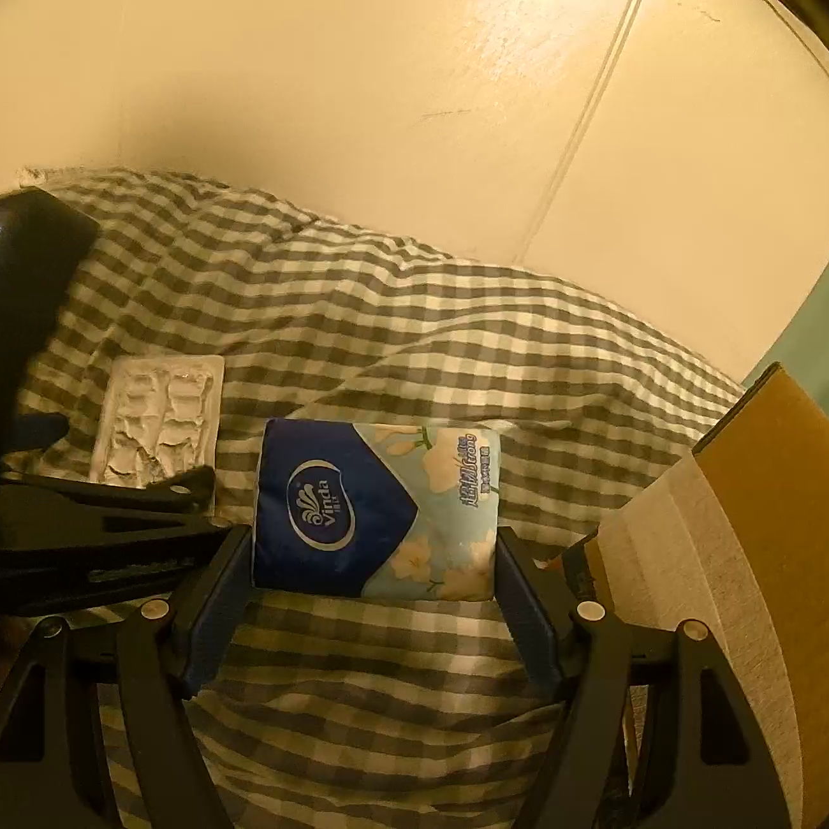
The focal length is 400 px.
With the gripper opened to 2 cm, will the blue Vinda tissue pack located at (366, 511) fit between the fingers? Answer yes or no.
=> No
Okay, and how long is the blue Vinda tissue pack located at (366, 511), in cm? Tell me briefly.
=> It's 6.5 cm long.
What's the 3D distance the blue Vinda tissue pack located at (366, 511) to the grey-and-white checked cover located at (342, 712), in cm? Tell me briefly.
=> Somewhere around 8.5 cm.
